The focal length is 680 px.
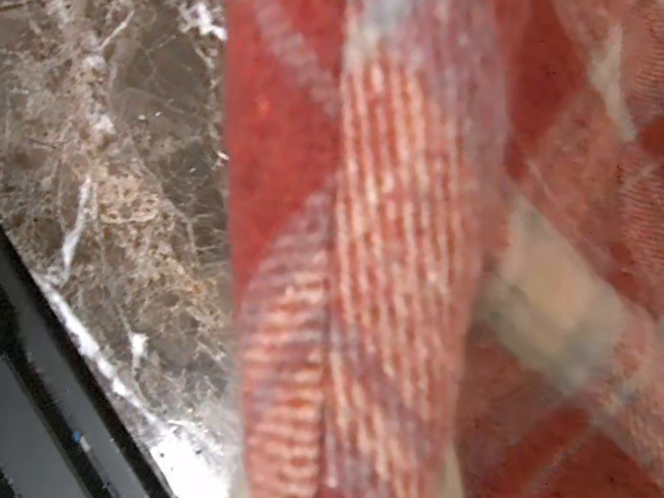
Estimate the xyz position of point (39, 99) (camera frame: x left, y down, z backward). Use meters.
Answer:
(0.116, -0.054, -0.277)

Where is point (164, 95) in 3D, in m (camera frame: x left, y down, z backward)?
(0.064, -0.054, -0.269)

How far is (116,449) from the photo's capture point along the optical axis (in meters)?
0.24

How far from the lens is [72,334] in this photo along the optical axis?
0.25 m

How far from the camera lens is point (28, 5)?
0.29m

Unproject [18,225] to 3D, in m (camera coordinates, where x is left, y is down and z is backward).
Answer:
(0.121, -0.007, -0.266)

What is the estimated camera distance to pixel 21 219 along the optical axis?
0.27 metres

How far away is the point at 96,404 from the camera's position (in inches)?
9.70

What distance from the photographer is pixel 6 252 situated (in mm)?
265

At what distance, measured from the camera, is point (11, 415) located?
248mm

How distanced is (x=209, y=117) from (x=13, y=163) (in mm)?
81

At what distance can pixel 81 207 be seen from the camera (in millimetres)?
264

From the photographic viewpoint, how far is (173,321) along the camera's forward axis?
0.814 ft
